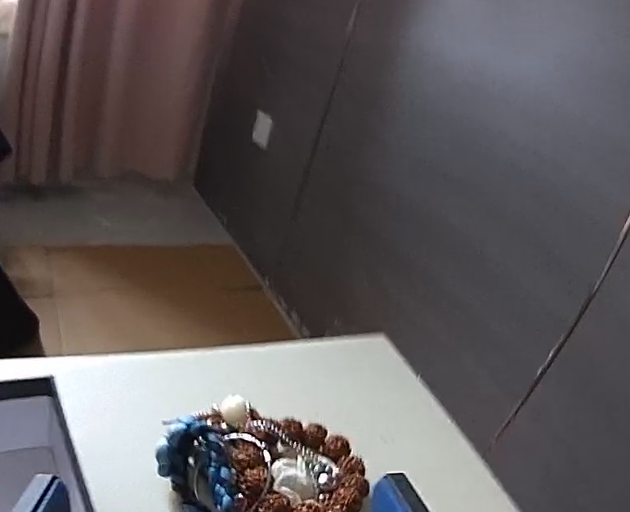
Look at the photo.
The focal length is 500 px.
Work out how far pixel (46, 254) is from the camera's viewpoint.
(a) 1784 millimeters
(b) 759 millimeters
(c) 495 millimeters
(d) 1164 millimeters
(d)
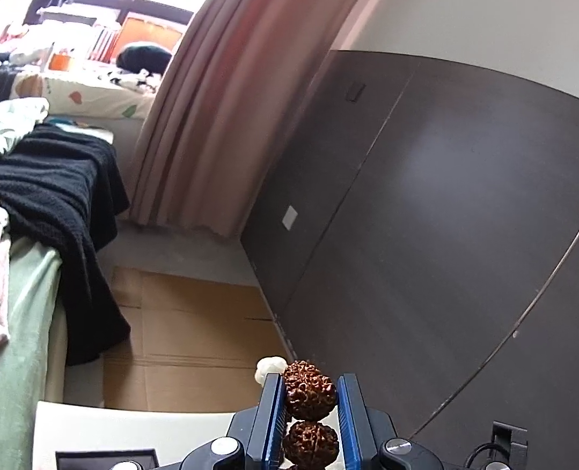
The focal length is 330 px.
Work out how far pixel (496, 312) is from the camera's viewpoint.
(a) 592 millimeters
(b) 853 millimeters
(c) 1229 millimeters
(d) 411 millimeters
(a)
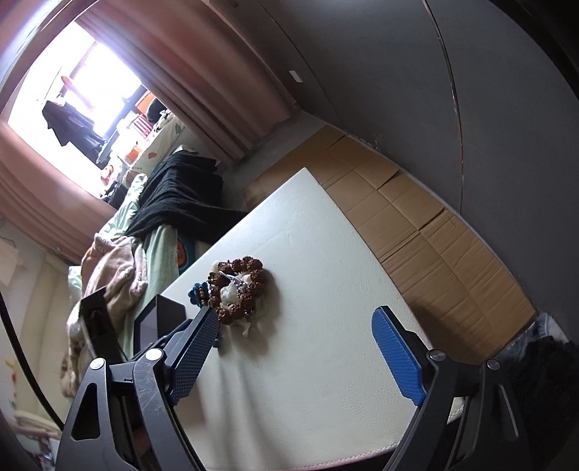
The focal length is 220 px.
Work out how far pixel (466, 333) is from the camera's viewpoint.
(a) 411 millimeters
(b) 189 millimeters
(a)
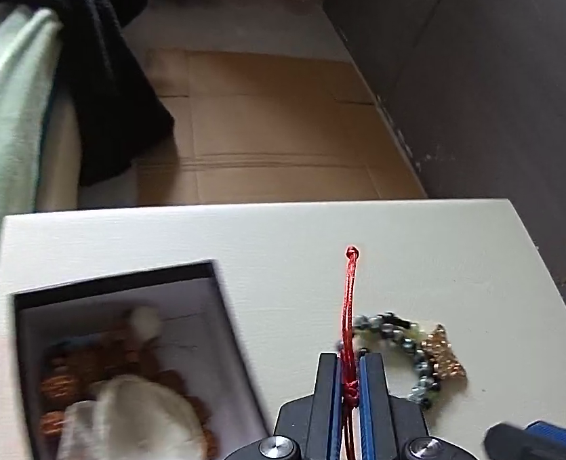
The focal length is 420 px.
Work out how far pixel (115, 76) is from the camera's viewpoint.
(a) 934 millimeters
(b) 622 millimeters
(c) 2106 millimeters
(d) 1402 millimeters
(b)
